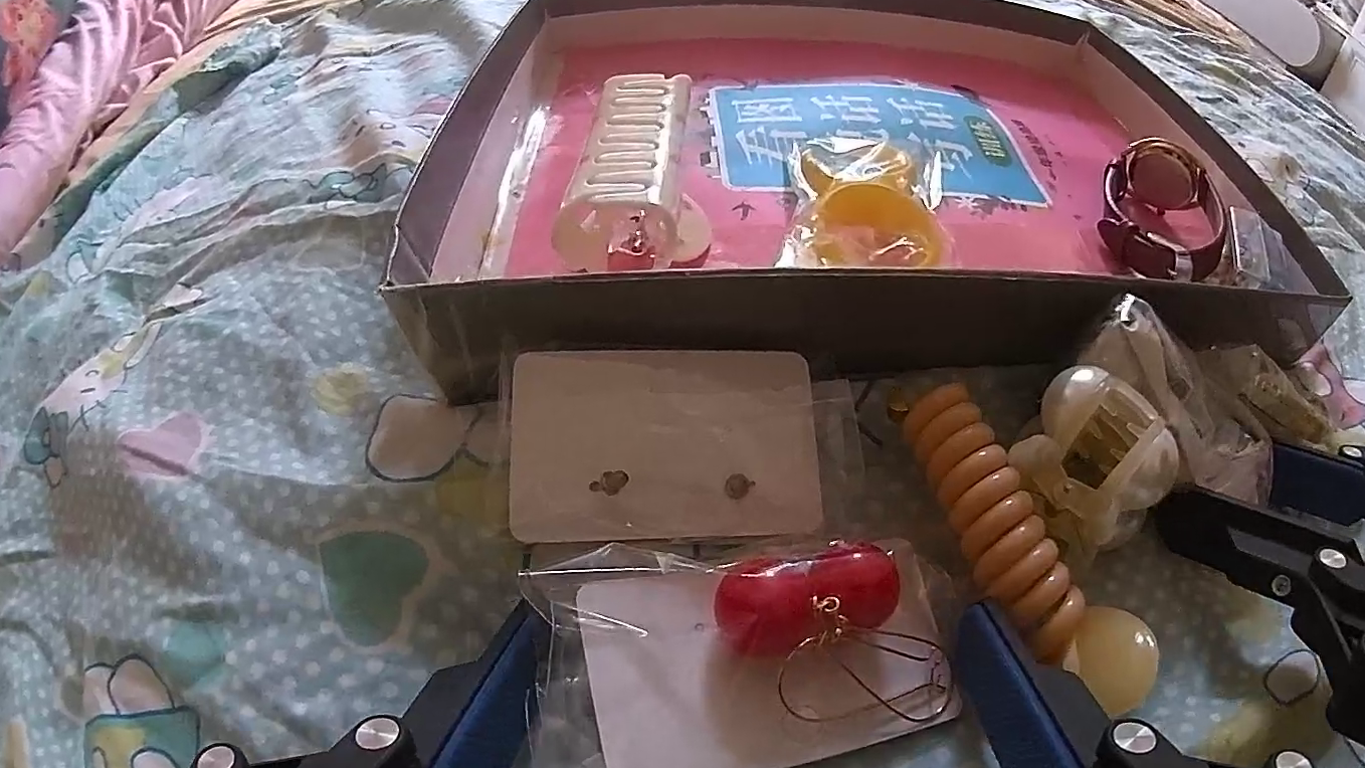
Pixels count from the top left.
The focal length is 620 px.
Moving a pointer leftward across the image, is the maroon watch reached after the blank earring card at (x=701, y=442)?
no
Slicing the image top to bottom at a point between the maroon watch and the blank earring card at (x=701, y=442), would the maroon watch be in the left or right half?
right
Suppose the wrist-camera picture is spun 180 degrees. Of the maroon watch or the blank earring card at (x=701, y=442), which ends up closer to the image's bottom?
the maroon watch
Compared with panning left, does panning the camera right carry more or less chance of the box at (x=1052, y=98) blocking the middle of the view?
more
